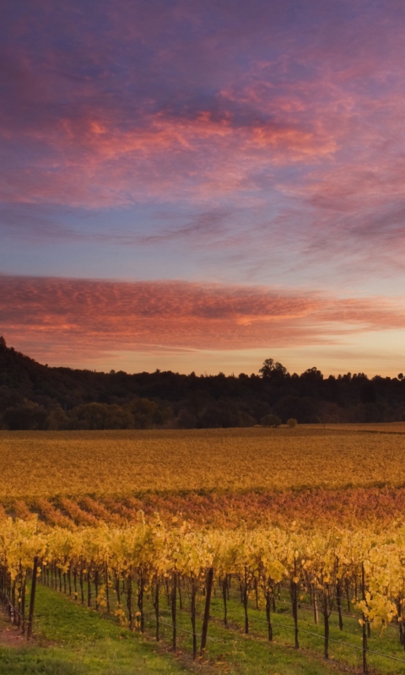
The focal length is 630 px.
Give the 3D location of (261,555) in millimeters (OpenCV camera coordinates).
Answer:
(1321, 4913, 14117)

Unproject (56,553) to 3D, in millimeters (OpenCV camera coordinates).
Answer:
(-4202, 6248, 18094)

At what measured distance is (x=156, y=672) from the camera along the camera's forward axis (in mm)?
11047

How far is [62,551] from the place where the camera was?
58.8ft

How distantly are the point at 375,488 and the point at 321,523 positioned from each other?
1514 cm

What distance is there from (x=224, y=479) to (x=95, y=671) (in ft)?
119

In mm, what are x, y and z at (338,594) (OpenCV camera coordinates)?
(3182, 5999, 14633)

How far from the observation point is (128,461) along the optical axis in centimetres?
5972

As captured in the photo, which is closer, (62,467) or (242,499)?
(242,499)

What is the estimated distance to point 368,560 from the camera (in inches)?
509

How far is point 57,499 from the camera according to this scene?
1523 inches

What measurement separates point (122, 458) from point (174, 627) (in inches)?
1990

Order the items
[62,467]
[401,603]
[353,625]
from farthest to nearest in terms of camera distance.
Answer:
[62,467], [353,625], [401,603]

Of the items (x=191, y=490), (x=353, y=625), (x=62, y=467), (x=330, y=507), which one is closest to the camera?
(x=353, y=625)

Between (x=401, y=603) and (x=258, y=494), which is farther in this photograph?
(x=258, y=494)

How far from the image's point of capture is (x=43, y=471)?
51.1 metres

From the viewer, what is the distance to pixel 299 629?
45.3 feet

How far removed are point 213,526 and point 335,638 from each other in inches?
600

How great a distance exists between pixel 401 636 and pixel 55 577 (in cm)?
1269

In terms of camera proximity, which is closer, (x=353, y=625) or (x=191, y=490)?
(x=353, y=625)

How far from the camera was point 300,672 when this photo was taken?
11469mm

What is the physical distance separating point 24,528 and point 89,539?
6.45ft

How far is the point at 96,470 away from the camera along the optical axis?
173 ft
